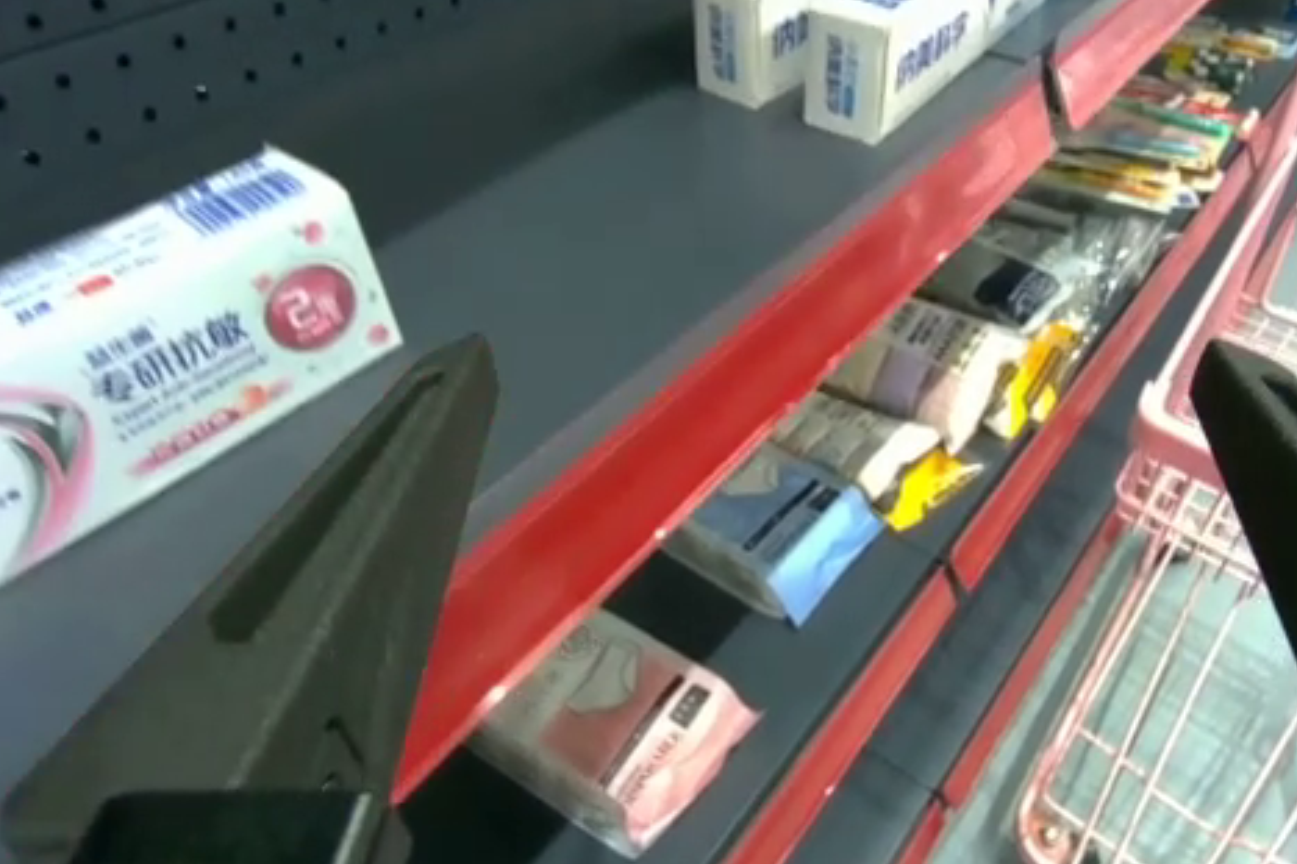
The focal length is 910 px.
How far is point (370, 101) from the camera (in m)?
0.457
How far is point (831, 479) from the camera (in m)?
0.755
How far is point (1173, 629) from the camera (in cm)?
126.5
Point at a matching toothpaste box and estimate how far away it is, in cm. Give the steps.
Location: (131, 379)
Opposite edges: (25, 259), (163, 491)
Span in pixels = sqrt((163 - 25)**2 + (491 - 259)**2) = 270 px
True span ~ 6.9 cm
Depth = focal length * true span / span in pixels = 910 * 6.9 / 270 = 23.3 cm
